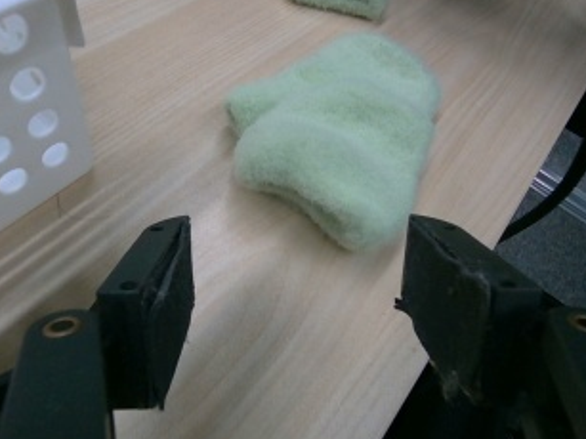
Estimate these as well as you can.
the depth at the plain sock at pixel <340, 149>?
151 mm, roughly.
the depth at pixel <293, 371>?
134 mm, roughly.
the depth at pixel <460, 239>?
87 mm, roughly.
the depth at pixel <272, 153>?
148 mm, roughly.
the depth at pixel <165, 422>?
119 mm, roughly.
